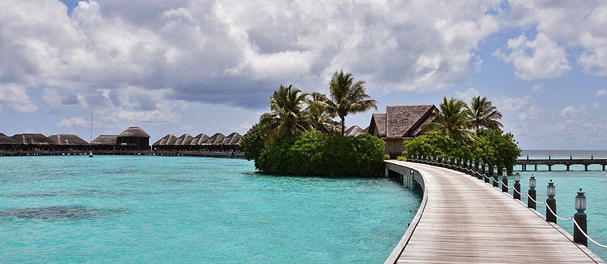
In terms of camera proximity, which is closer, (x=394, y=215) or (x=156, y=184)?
(x=394, y=215)

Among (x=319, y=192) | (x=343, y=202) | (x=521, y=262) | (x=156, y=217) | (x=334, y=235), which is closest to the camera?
(x=521, y=262)

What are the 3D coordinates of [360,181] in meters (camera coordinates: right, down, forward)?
(3.97, 3.43, 33.94)

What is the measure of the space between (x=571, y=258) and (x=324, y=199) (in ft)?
53.1

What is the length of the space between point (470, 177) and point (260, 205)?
33.5ft

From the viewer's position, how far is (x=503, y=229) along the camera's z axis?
1004cm

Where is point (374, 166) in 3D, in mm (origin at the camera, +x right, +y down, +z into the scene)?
(5578, 2682, 38312)

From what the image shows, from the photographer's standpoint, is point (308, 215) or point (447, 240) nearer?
point (447, 240)

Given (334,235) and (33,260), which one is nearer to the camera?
(33,260)

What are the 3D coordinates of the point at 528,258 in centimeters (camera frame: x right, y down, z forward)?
(351, 197, 765)

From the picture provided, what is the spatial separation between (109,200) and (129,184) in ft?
31.8

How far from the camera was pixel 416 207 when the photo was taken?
20.7m

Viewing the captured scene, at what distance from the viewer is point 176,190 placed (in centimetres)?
2886

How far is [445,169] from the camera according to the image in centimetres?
2962

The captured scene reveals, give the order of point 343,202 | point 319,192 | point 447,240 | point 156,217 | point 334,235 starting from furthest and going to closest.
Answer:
point 319,192 → point 343,202 → point 156,217 → point 334,235 → point 447,240

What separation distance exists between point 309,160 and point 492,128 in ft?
72.1

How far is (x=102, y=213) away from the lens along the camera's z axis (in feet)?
63.3

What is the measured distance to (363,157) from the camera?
1480 inches

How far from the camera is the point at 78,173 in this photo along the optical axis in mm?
45219

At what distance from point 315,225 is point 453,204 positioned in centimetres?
467

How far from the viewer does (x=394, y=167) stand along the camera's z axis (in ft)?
110

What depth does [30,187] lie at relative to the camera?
30953mm

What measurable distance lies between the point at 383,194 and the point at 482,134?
23.1 m
